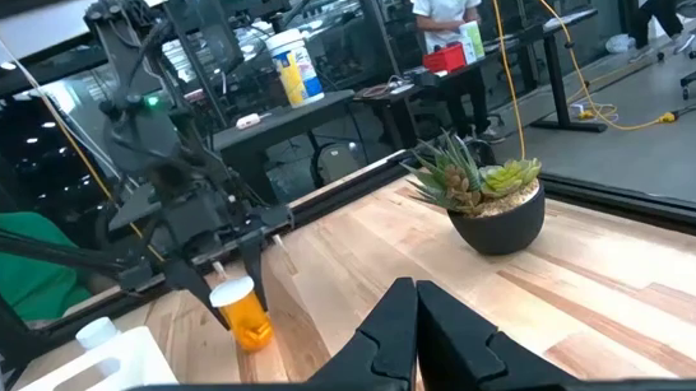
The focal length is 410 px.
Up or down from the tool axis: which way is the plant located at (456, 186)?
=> For pointing at the plant located at (456, 186), the required vertical shift in the gripper's frame is down.
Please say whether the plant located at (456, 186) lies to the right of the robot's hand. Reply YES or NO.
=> YES.
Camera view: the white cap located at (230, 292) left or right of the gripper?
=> Easy: left.
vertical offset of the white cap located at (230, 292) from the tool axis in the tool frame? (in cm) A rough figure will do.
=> In the tool frame, the vertical correction needed to align with the white cap located at (230, 292) is 16 cm down.
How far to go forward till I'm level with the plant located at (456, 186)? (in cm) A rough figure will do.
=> That'd be 30 cm.
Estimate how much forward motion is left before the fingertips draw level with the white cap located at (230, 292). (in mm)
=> The white cap located at (230, 292) is 273 mm ahead.
